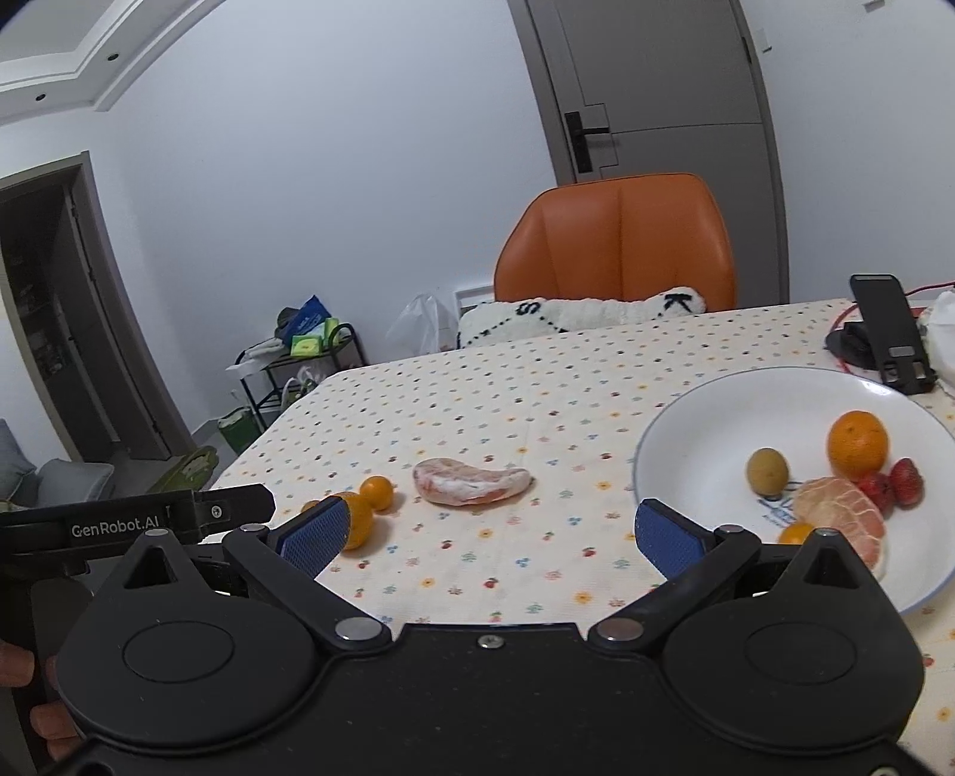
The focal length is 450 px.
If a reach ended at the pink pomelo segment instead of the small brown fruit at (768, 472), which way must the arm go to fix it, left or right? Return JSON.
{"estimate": "right"}
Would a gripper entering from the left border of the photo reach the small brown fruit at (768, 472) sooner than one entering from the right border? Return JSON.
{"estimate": "no"}
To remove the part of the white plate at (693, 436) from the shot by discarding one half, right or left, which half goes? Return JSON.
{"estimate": "right"}
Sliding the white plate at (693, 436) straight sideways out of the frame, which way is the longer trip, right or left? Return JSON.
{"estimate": "left"}
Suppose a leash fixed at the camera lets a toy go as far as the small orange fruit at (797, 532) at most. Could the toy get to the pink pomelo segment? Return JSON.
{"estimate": "no"}
